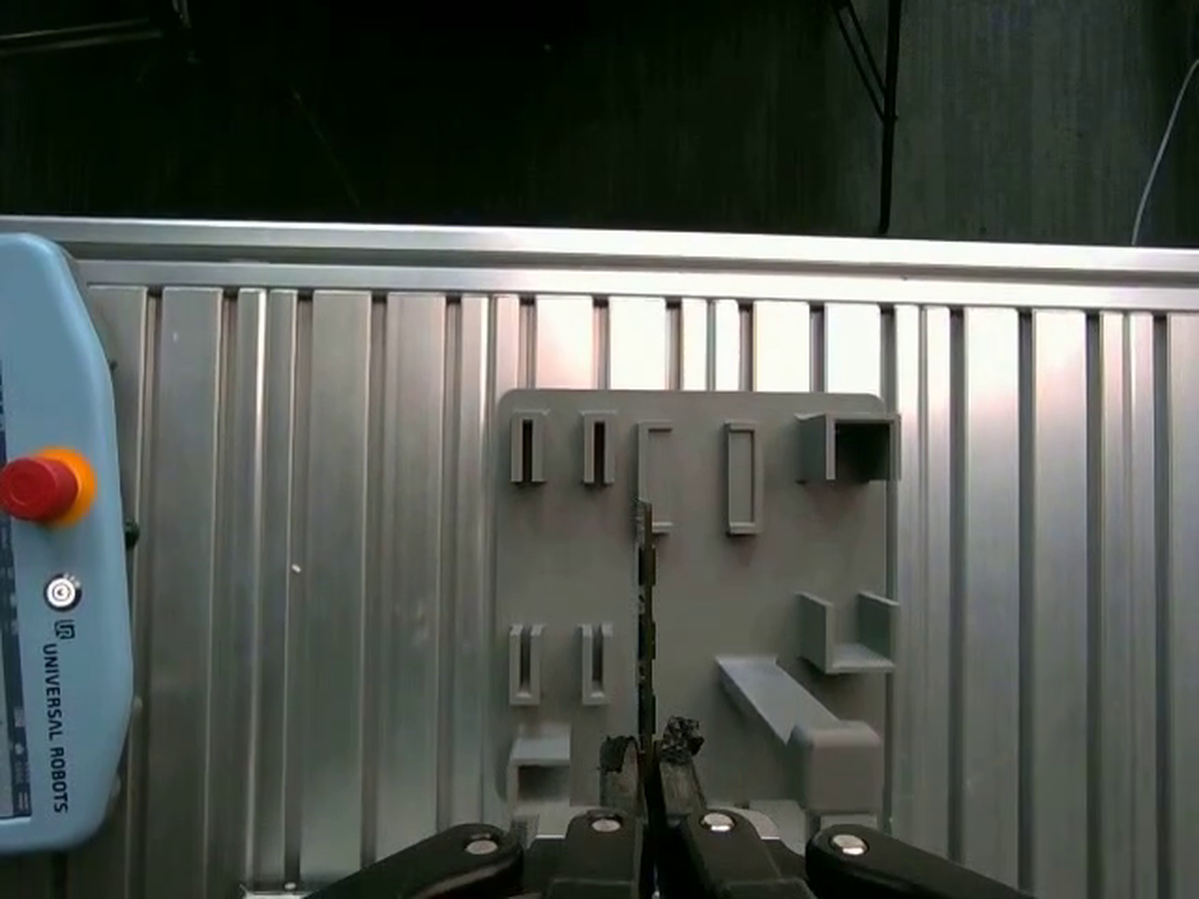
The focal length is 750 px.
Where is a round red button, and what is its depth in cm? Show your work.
Location: (40, 487)
Opposite edges: (39, 457), (39, 521)
Apparent span = 521 - 457 = 64 px
Actual span: about 2.8 cm
Depth = focal length * actual span / apparent span = 750 * 2.8 / 64 = 32.8 cm
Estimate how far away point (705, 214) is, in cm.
123.4
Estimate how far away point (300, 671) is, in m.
0.389
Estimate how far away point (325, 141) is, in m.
1.216
